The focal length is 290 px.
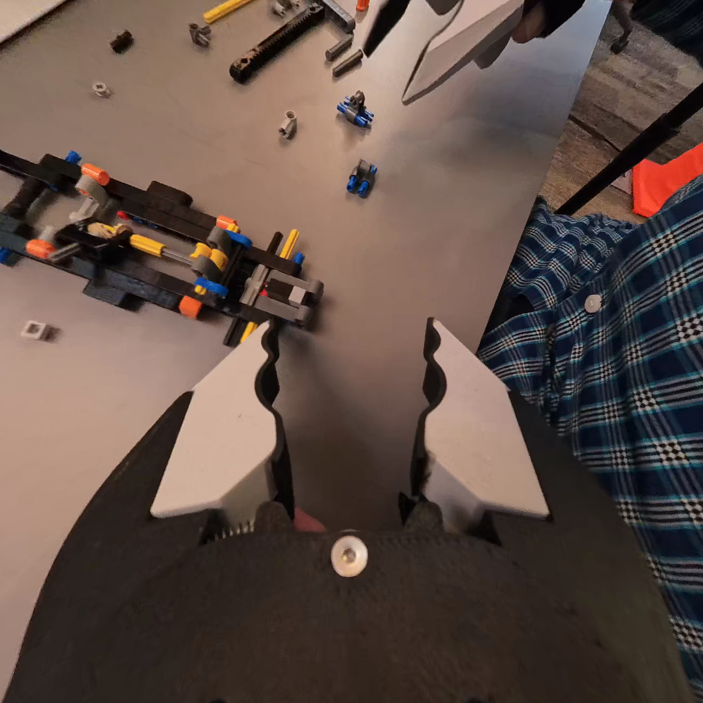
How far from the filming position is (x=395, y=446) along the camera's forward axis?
0.506 feet

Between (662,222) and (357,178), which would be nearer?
(662,222)

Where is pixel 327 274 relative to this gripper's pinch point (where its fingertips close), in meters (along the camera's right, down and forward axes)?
(-0.014, -0.031, 0.024)

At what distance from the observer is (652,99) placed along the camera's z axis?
4.787 feet

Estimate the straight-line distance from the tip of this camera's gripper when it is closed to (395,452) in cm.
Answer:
7.2

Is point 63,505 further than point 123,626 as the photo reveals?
Yes

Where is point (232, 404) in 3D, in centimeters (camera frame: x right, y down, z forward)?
(-3.4, 1.5, 8.4)

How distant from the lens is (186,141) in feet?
0.61

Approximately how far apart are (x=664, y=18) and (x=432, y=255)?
250mm

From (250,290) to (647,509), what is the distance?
19.9cm

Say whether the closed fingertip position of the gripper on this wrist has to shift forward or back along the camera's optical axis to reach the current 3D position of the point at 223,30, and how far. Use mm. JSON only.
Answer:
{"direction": "forward", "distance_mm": 64}

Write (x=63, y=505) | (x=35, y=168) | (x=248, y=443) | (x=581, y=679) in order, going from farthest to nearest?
(x=35, y=168) → (x=63, y=505) → (x=248, y=443) → (x=581, y=679)

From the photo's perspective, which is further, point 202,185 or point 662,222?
point 202,185

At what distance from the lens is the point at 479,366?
99 mm

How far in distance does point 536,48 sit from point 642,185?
1.46 m

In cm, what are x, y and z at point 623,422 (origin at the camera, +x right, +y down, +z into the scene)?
(12.2, 3.2, 13.3)

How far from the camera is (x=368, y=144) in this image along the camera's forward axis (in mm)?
207

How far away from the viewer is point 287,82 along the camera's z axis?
0.21 m

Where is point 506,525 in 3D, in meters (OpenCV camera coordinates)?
(0.030, 0.034, 0.057)

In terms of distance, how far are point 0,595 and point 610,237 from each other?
0.41 m

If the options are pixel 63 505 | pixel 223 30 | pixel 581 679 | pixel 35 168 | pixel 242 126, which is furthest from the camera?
pixel 223 30

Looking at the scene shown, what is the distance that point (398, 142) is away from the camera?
0.695ft

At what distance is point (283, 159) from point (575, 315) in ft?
0.69

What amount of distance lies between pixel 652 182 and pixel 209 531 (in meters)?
1.87

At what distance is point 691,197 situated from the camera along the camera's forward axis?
0.427ft

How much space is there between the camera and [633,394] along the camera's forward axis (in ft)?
0.43

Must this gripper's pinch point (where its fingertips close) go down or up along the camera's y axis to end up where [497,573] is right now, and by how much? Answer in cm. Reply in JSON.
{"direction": "down", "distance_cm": 5.1}
